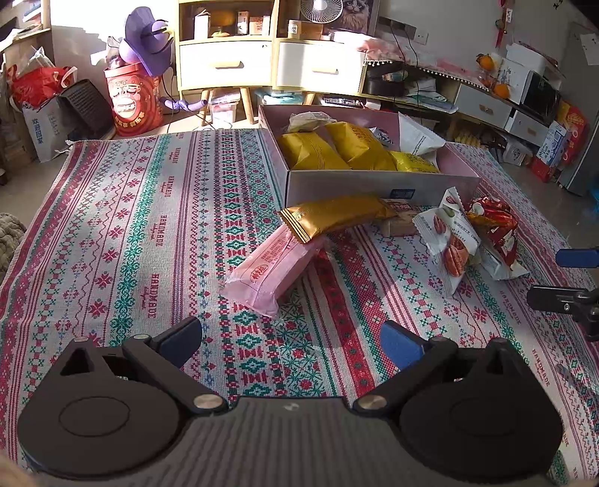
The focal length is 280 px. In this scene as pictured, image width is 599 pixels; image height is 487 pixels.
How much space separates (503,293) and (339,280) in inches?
6.94

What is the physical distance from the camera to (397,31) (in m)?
1.004

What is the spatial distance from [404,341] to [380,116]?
41.2 cm

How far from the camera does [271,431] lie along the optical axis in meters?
0.051

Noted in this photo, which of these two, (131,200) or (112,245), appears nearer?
(112,245)

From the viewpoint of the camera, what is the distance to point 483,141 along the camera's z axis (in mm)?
1351

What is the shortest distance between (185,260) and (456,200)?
256mm

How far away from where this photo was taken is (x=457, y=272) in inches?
8.07

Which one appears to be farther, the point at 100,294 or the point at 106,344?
the point at 100,294

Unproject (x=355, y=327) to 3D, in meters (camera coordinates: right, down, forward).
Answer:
(0.046, 0.051, 0.194)

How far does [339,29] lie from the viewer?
983mm

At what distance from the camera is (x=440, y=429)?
4.5 centimetres

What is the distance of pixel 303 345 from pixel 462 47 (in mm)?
1853

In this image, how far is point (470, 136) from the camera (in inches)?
52.36

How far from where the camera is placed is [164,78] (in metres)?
1.055

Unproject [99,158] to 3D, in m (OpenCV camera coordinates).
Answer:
(-0.279, -0.142, 0.318)

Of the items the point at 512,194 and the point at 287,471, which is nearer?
the point at 287,471
